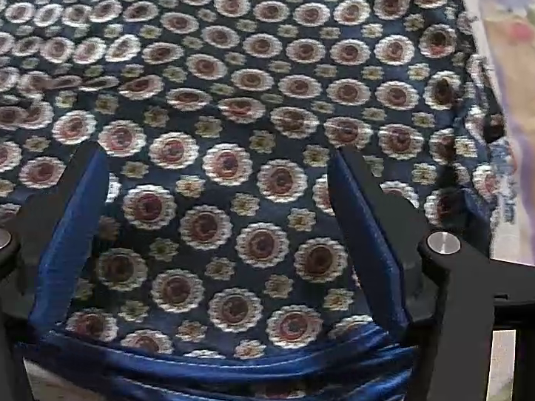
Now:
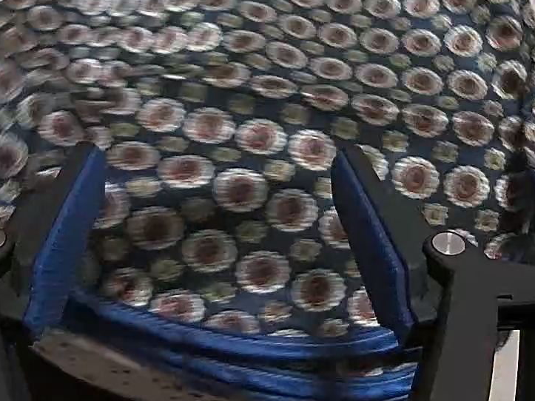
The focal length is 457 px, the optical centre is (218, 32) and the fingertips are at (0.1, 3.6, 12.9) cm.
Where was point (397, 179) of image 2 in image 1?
[316, 196]
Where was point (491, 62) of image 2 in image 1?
[423, 71]
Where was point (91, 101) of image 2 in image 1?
[8, 107]
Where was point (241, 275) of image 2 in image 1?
[153, 294]
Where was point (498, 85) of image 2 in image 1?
[430, 95]
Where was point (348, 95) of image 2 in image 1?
[266, 107]
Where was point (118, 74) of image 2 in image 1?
[36, 84]
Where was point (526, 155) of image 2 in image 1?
[456, 171]
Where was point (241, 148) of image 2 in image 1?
[152, 162]
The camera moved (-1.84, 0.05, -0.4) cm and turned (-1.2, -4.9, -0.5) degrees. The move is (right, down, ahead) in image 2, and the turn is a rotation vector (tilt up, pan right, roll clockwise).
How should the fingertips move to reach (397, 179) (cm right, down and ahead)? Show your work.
In image 1: (316, 196)
Lens distortion: too large to triangulate
Estimated depth ≈ 14.6 cm
Right of the camera ≈ 6.3 cm
Down from the camera ≈ 5.2 cm
Offset = (right, down, depth) − fingertips = (6.3, 5.2, 14.6) − (0.1, 3.6, 12.9) = (6.2, 1.6, 1.7) cm
Would closing now pinch that exact spot? no
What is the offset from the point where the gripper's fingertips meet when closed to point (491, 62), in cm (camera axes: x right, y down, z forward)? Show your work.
In image 1: (423, 71)
Lens distortion: too large to triangulate
Estimated depth ≈ 16.6 cm
Right of the camera ≈ 11.4 cm
Down from the camera ≈ 1.3 cm
Offset = (right, down, depth) − fingertips = (11.4, 1.3, 16.6) − (0.1, 3.6, 12.9) = (11.3, -2.3, 3.7) cm
Would closing now pinch that exact spot? no
